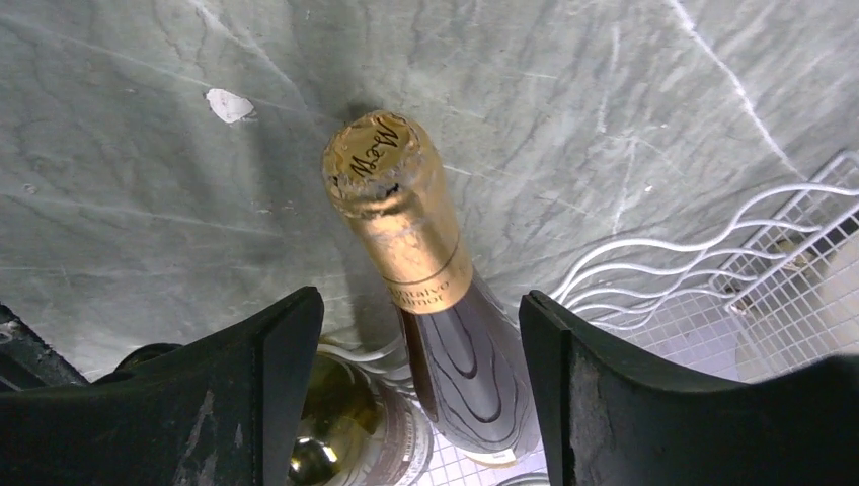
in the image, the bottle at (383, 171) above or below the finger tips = above
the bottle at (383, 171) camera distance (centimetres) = 9.8
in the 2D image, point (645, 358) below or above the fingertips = below
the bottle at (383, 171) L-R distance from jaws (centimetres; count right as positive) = -0.6
